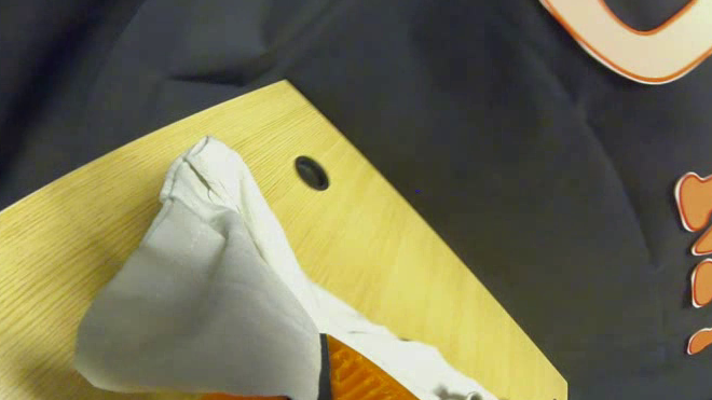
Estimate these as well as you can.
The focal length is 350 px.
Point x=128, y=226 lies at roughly 8 in from the camera.
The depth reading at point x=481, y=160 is 20 in.
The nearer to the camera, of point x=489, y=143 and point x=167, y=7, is point x=167, y=7.
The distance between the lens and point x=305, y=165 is 18 in.
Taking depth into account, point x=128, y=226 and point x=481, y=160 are 19 in apart.
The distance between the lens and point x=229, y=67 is 16 in.
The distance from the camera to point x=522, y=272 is 23 in.
